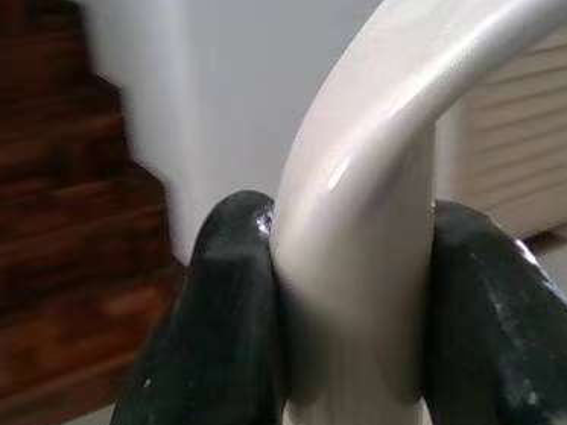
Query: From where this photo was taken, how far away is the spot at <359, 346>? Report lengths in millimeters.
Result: Approximately 75 millimeters.
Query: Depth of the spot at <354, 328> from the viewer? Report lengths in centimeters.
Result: 7.3 centimeters or so.
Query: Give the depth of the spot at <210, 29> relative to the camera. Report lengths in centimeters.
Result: It's roughly 96.1 centimeters from the lens.
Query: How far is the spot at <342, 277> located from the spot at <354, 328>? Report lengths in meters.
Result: Around 0.008 meters, point to point.
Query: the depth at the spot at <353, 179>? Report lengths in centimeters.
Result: About 6.4 centimeters from the camera.
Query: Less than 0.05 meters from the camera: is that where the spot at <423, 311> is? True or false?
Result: false
